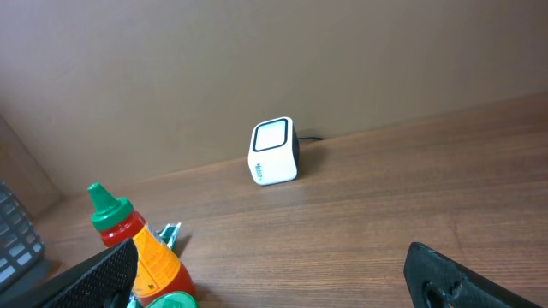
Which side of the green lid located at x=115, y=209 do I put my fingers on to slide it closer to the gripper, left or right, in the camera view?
Left.
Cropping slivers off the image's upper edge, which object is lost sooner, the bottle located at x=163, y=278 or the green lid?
The green lid.
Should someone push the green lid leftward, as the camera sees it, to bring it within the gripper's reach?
No.
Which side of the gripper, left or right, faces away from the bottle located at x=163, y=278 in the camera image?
Right.
